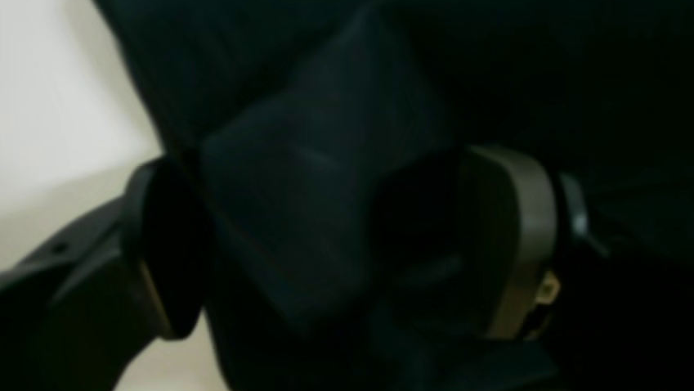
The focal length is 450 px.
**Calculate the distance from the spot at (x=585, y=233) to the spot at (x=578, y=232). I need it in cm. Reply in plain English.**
About 0.1 centimeters apart.

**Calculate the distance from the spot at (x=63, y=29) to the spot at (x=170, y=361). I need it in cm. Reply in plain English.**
About 12.8 centimeters apart.

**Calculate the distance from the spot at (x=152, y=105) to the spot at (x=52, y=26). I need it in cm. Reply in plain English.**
About 4.1 centimeters apart.

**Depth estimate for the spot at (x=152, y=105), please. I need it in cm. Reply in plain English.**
14.8 centimeters from the camera.

